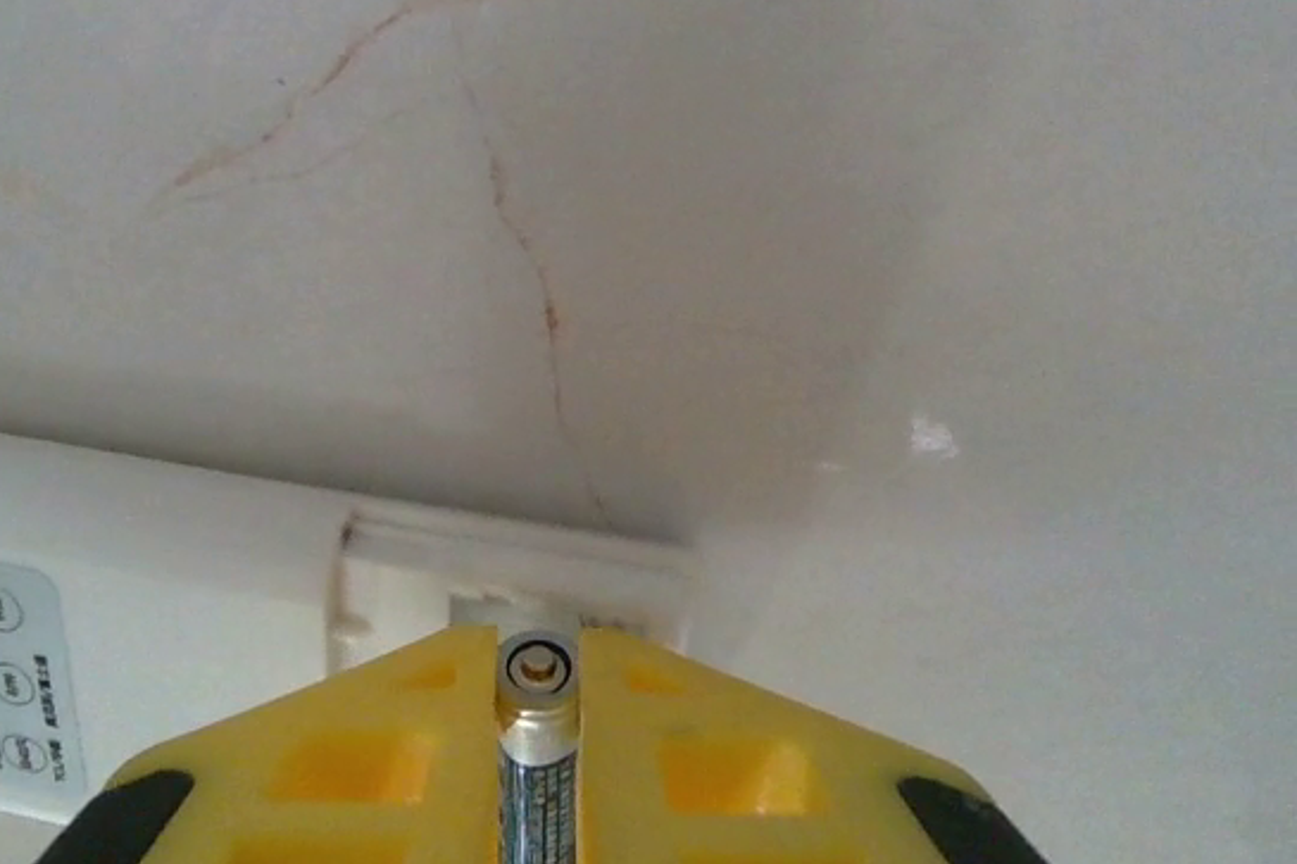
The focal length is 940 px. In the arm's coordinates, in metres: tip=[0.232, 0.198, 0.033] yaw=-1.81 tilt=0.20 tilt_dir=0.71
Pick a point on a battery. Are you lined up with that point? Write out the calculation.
Battery: at (536, 781)
Where the gripper would land: (555, 627)
Gap right in the image: about 0.001 m
Gap up in the image: about -0.007 m
Image right, in the arm's axes = (cos(yaw), sin(yaw)) = (cos(-1.81), sin(-1.81)) = (-0.237, -0.972)
Image up, in the arm's axes = (-sin(yaw), cos(yaw)) = (0.972, -0.237)
Move = gap right * image right + gap up * image up = 0.001 * (-0.237, -0.972) + (-0.007) * (0.972, -0.237) = (-0.007, 0.001) m
Target = tip + move = (0.232, 0.198) + (-0.007, 0.001) = (0.225, 0.199) m
Distance to move = sqrt((-0.007)^2 + 0.001^2) = 0.007 m
Lined up (within 0.02 m)? 0.007 < 0.02, so yes
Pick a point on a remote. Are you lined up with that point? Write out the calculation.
Remote: at (132, 567)
Where the gripper would land: (555, 627)
Gap right in the image: about -0.046 m
Gap up in the image: about 0.005 m
Image right, in the arm's axes = (cos(yaw), sin(yaw)) = (cos(-1.81), sin(-1.81)) = (-0.237, -0.972)
Image up, in the arm's axes = (-sin(yaw), cos(yaw)) = (0.972, -0.237)
Move = gap right * image right + gap up * image up = -0.046 * (-0.237, -0.972) + 0.005 * (0.972, -0.237) = (0.016, 0.044) m
Target = tip + move = (0.232, 0.198) + (0.016, 0.044) = (0.248, 0.242) m
Distance to move = sqrt(0.016^2 + 0.044^2) = 0.047 m
Lined up (within 0.02 m)? 0.047 >= 0.02, so no
